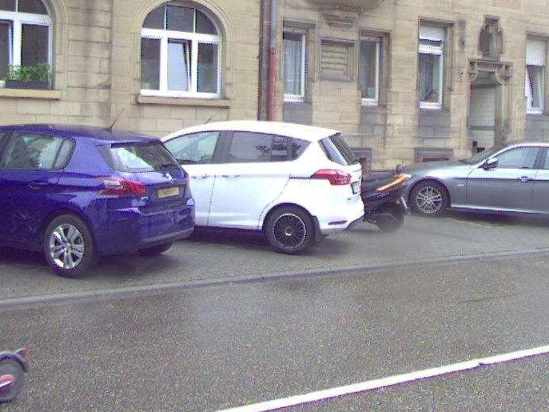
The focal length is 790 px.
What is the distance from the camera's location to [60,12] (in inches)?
533

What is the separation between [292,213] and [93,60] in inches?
236

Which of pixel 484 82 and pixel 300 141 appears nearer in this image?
pixel 300 141

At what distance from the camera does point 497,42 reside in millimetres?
21601

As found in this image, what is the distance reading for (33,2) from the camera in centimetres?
1572

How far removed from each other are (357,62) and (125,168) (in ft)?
41.0

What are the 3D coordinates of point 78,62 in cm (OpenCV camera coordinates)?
(-354, -249, 1377)

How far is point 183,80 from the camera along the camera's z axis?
16.0m

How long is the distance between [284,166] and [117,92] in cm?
601

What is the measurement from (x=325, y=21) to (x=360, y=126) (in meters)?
2.55

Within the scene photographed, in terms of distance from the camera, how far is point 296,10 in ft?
56.6

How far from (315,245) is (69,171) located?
142 inches

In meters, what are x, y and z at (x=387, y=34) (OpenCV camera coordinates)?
(2.71, -3.97, 19.07)

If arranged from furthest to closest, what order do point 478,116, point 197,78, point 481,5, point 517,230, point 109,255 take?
point 478,116, point 481,5, point 197,78, point 517,230, point 109,255

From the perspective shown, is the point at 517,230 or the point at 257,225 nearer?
the point at 257,225

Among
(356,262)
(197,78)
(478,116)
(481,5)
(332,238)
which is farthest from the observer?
(478,116)

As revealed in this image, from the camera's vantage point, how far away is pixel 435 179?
1432 cm

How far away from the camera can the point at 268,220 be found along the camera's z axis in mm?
9979

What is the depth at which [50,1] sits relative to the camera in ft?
44.0

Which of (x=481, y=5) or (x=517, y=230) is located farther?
(x=481, y=5)

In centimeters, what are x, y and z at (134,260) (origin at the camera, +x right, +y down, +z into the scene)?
(-157, 58, 874)

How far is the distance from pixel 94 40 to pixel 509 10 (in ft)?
41.2

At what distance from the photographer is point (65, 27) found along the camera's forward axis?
1358cm
